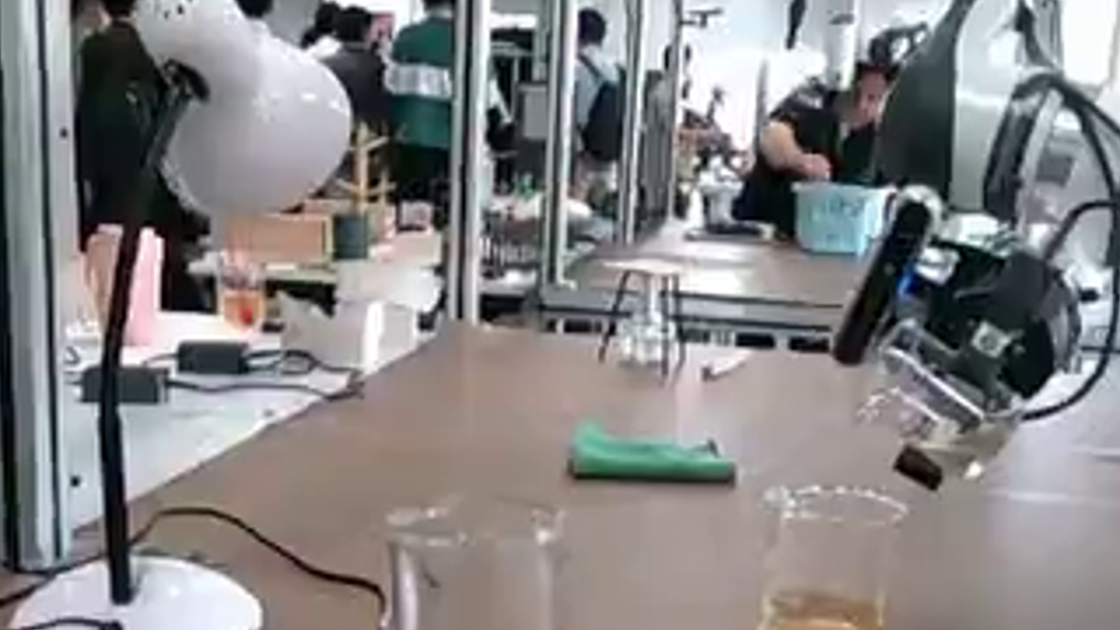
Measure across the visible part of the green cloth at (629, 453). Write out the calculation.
True size ≈ 14.2 cm
Endpoints: (572, 450), (729, 459)
Apparent size = √((729 − 572)² + (459 − 450)²) = 157 px
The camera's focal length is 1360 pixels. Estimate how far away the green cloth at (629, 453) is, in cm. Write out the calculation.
Distance = focal length × true size / apparent size = 1360 × 14.2 / 157 = 123.0 cm
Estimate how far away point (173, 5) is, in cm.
69.4
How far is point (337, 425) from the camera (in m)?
1.331
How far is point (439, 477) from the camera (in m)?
1.150
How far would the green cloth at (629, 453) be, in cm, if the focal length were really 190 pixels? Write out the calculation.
Distance = focal length × true size / apparent size = 190 × 14.2 / 157 = 17.2 cm
